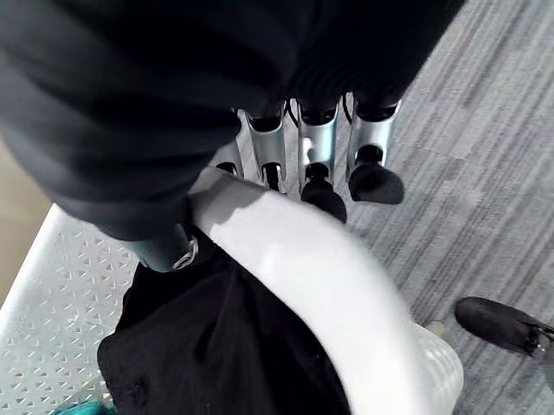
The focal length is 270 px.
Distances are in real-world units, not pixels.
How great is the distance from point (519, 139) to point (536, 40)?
186 mm

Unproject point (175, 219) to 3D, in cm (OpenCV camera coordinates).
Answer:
(-2.8, 0.0, 8.6)

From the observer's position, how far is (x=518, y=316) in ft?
1.41

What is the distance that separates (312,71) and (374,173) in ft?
0.24

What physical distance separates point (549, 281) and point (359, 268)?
1.847ft

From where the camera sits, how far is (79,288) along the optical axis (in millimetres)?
243

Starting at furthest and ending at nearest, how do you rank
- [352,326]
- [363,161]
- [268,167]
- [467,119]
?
[467,119] → [268,167] → [363,161] → [352,326]

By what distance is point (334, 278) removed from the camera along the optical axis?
7.3 centimetres

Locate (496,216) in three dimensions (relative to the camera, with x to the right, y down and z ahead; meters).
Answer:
(0.396, -0.007, 0.466)

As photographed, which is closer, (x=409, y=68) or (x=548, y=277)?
(x=409, y=68)

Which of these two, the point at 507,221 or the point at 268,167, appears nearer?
the point at 268,167

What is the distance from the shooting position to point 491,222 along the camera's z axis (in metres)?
0.47

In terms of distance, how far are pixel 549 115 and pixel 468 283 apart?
30.9 centimetres

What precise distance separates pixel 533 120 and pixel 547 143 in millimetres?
45

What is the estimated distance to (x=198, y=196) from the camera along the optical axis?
9.7 cm

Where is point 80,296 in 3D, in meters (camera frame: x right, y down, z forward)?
(-0.164, 0.068, 0.245)

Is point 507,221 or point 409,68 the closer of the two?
point 409,68

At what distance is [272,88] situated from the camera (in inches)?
2.53

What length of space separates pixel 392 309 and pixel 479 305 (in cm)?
52.0

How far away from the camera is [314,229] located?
0.258ft

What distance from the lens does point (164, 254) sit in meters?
0.10

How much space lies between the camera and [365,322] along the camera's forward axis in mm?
67

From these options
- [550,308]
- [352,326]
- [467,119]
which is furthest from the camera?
[467,119]
